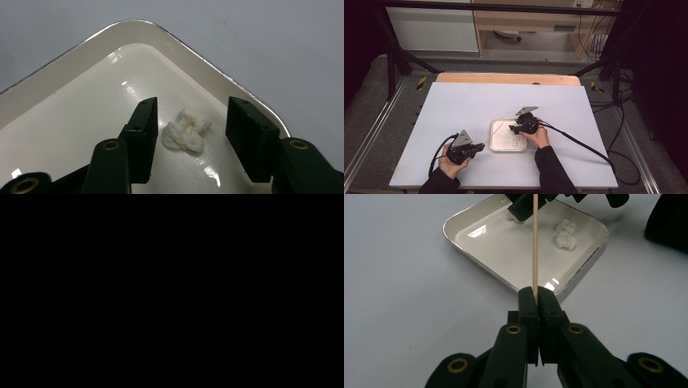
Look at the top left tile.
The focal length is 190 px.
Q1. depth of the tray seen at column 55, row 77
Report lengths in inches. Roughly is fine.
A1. 5 inches.

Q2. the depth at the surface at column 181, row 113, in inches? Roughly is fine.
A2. 4 inches.

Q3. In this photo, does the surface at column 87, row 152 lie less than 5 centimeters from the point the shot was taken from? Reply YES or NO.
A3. NO.

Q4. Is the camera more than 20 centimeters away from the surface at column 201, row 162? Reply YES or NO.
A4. NO.

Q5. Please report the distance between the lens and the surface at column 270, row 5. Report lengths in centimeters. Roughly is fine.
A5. 17 centimeters.

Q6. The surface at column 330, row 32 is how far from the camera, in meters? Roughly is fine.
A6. 0.15 meters.

